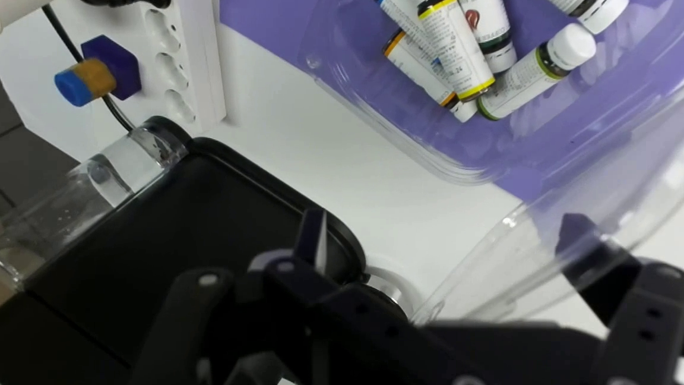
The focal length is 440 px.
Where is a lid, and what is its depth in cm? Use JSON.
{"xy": [573, 43], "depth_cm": 23.6}
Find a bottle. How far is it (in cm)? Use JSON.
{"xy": [441, 15], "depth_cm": 25.3}
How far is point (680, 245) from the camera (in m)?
0.318
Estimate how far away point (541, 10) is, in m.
0.259
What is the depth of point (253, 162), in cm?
52.3
